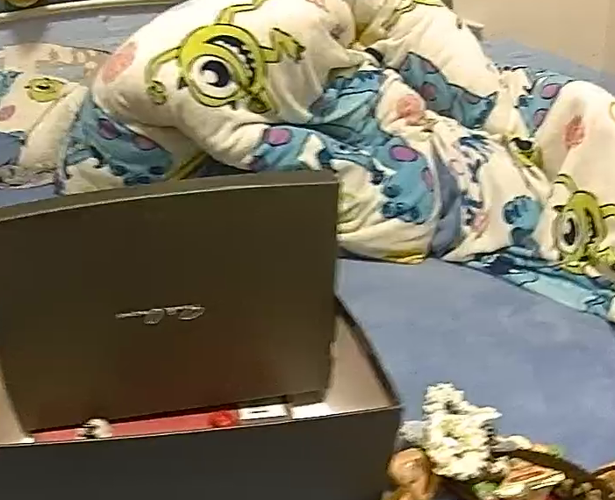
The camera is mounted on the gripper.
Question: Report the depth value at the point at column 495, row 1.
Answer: About 1312mm from the camera.

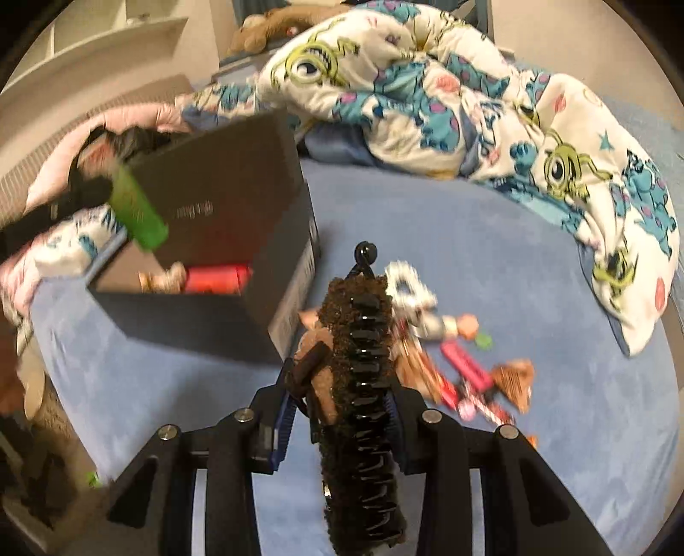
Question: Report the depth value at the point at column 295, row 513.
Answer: About 169mm from the camera.

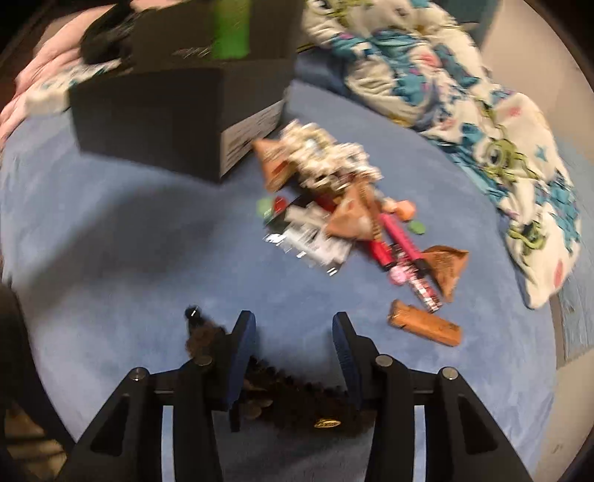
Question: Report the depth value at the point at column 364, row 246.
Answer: About 205mm from the camera.

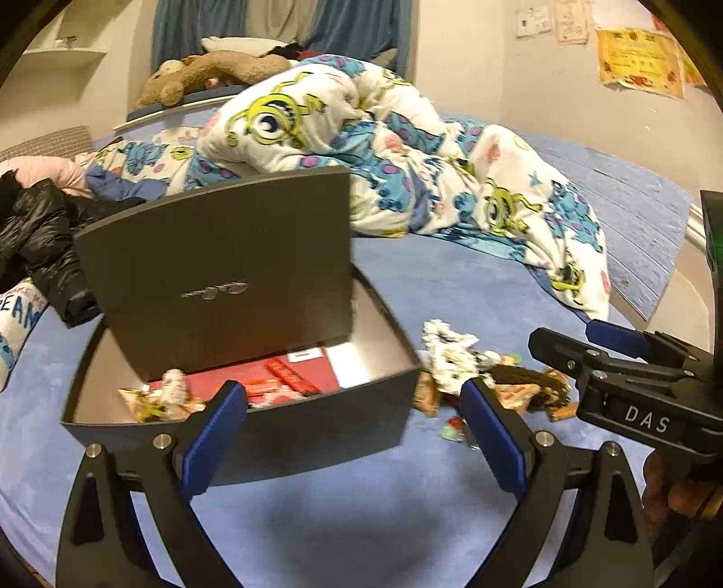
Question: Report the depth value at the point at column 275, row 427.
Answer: About 171mm from the camera.

